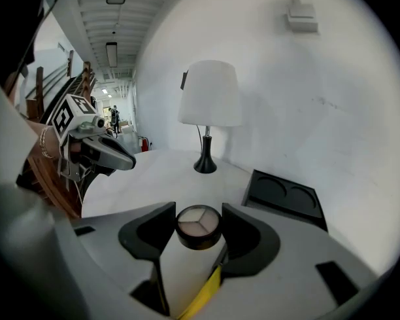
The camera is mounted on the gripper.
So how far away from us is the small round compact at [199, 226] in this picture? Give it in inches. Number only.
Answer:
3.5
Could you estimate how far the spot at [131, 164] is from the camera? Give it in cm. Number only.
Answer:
16.1
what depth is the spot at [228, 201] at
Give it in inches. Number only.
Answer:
10.7
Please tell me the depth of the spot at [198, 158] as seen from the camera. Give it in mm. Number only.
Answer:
495
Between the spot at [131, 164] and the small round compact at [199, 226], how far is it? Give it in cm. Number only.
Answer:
15.6
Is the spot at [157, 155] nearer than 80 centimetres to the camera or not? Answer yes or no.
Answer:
yes
